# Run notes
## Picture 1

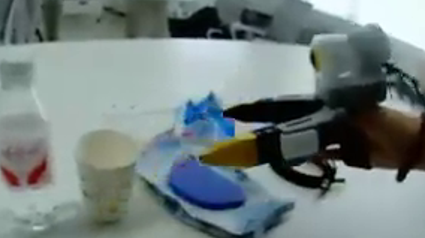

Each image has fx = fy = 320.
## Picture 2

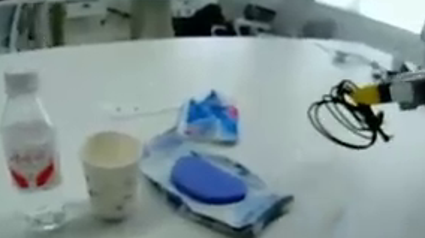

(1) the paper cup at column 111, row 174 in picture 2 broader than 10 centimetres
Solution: No
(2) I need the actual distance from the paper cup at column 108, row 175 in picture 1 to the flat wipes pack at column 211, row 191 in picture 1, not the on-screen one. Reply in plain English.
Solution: The flat wipes pack at column 211, row 191 in picture 1 lies at a distance from the paper cup at column 108, row 175 in picture 1 of about 14.6 centimetres.
